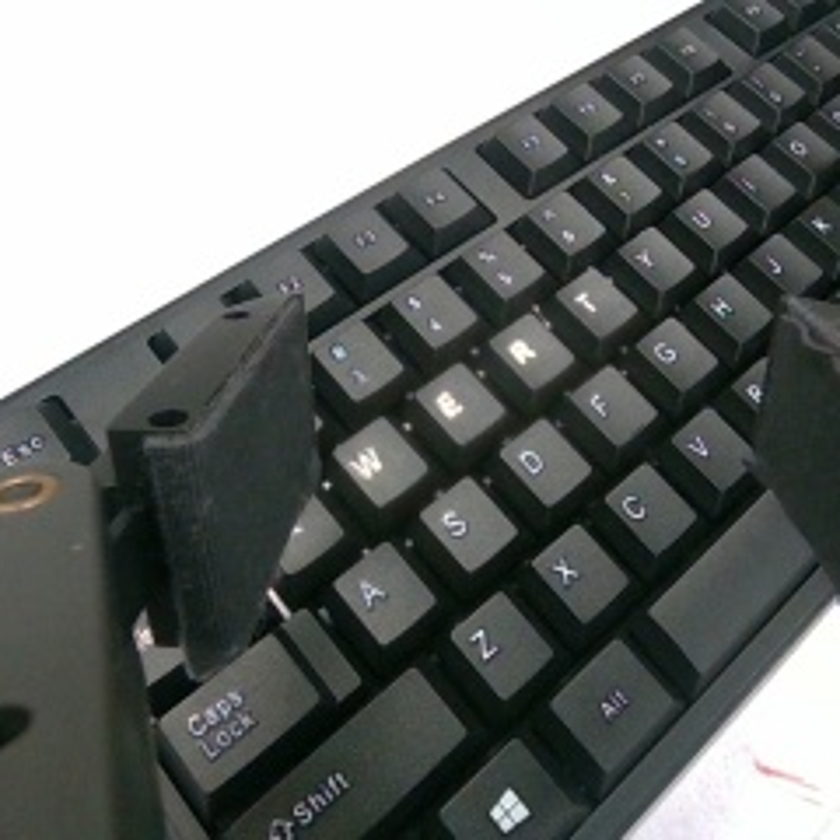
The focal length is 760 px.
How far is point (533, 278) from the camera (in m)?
0.158
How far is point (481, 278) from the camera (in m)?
0.157
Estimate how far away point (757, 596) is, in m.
0.137
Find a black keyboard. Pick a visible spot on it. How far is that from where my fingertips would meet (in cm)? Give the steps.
Where the fingertips would meet: pixel (520, 387), depth ≈ 10.8 cm
Black keyboard: pixel (551, 586), depth ≈ 13.2 cm
Ahead = object depth − fingertip depth = 13.2 − 10.8 = 2.4 cm
Right of the fingertips ≈ 0.6 cm
Down from the fingertips ≈ 3.3 cm
Distance = √(ahead² + right² + down²) = √(2.4² + 0.6² + 3.3²) = 4.1 cm
